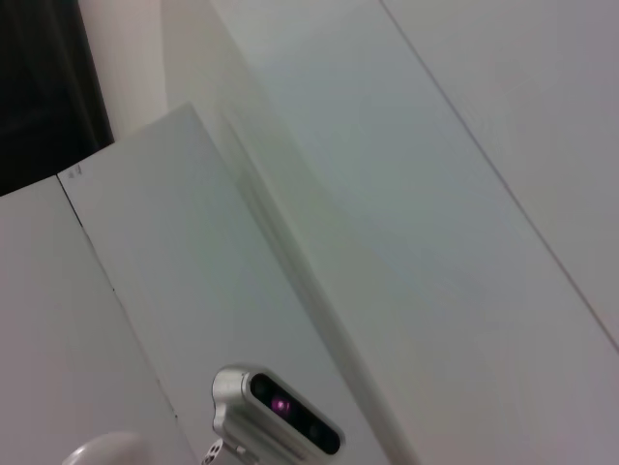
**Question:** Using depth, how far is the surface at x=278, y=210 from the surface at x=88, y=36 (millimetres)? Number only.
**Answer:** 1521

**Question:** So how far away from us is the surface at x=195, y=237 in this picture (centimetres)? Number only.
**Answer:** 128.9

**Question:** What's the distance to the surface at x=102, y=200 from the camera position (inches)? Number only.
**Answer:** 52.5

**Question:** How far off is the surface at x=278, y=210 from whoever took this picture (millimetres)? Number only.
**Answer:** 1192

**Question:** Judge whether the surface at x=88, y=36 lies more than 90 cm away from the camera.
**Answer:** Yes

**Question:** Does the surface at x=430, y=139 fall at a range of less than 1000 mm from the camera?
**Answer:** Yes

